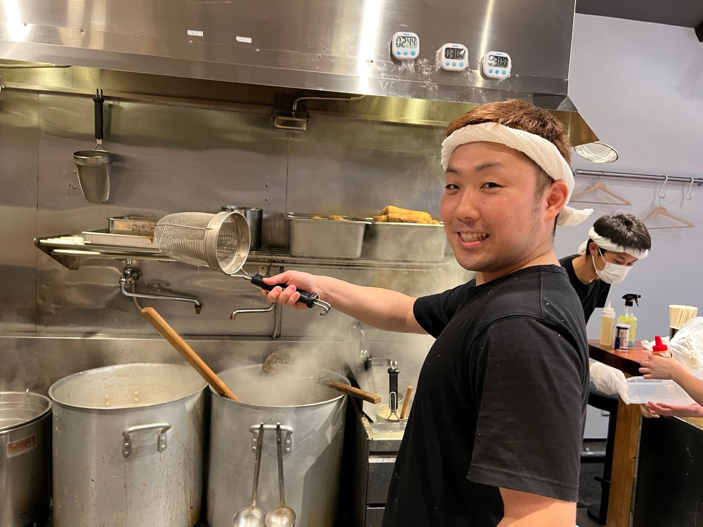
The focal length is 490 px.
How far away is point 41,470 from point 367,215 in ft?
5.77

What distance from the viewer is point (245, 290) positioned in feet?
7.81

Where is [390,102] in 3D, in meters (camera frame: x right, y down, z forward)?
(0.19, -0.79, 2.38)

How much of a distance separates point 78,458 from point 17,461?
0.27 metres

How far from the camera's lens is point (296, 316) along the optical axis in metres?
2.42

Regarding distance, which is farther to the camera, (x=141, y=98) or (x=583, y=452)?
(x=583, y=452)

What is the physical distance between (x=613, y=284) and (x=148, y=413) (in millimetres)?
2756

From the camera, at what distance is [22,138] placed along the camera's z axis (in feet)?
7.11

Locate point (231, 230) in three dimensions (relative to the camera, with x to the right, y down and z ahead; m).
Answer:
(-0.37, -0.10, 1.50)

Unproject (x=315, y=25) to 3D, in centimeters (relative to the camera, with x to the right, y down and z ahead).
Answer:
(-14, -91, 187)

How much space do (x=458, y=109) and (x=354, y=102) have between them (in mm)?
508

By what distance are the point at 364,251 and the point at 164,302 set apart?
0.99 meters

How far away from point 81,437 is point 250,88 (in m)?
1.61

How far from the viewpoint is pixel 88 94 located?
7.13 ft

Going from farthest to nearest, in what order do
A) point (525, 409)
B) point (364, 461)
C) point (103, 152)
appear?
point (103, 152) → point (364, 461) → point (525, 409)

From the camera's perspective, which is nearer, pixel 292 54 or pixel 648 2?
pixel 292 54

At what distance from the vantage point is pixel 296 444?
1799 millimetres

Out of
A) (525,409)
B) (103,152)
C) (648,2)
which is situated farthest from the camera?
(648,2)

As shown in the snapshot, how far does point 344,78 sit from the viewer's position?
1797 mm

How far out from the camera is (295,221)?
2.08 metres

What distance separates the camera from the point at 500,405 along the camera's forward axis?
673 millimetres

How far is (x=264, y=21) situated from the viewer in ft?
5.99

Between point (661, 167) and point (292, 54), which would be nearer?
point (292, 54)
